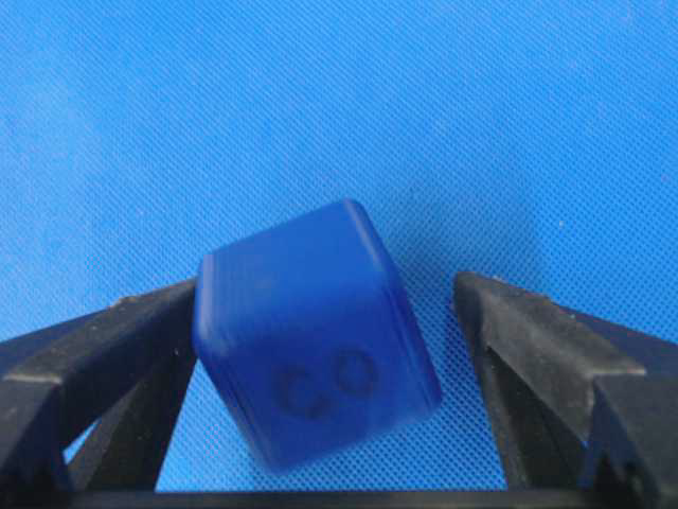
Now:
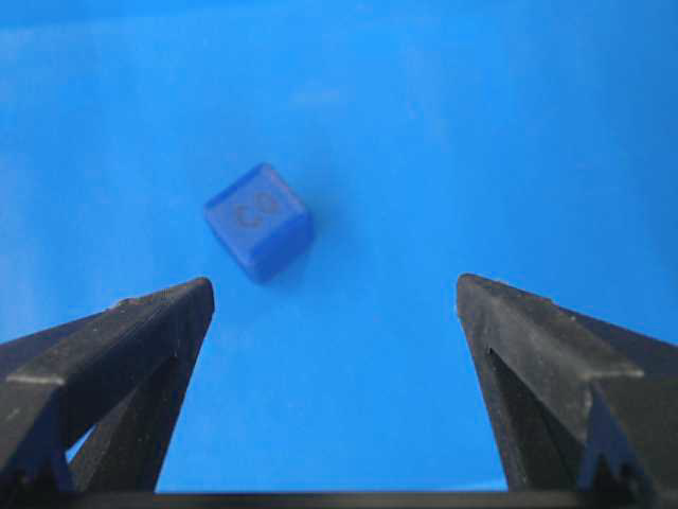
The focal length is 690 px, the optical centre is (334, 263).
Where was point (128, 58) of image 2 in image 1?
out of view
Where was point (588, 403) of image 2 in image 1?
on the gripper
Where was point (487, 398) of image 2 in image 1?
on the gripper
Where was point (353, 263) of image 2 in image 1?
hidden
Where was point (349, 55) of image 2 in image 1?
out of view
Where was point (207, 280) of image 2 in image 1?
moved
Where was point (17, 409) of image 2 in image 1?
on the gripper
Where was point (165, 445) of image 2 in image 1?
on the gripper
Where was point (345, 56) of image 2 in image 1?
out of view
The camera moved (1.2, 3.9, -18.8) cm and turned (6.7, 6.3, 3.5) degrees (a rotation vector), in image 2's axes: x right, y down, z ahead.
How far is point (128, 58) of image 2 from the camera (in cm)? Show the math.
Same point in image 1: out of view, so can't triangulate
Estimated depth ≈ 39.4 cm
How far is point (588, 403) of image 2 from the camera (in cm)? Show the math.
Same point in image 1: it moves with the camera, so can't triangulate
Estimated depth ≈ 9.4 cm
